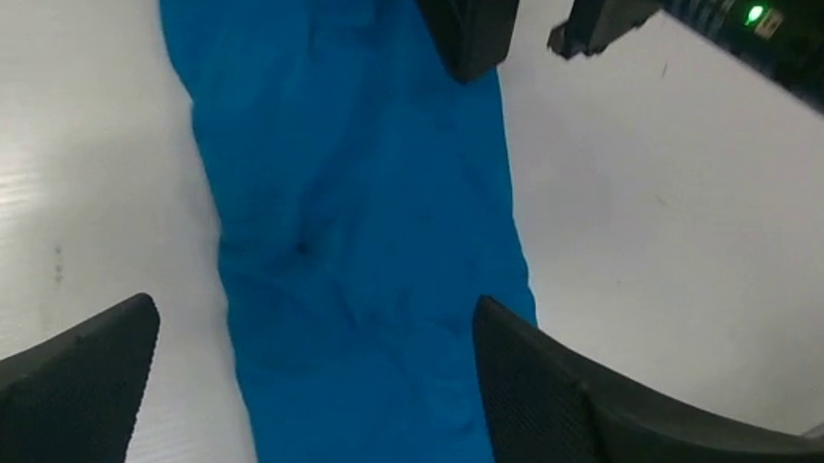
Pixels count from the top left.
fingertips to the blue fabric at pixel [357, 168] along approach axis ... 0.16 metres.
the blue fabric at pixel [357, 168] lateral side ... Right.
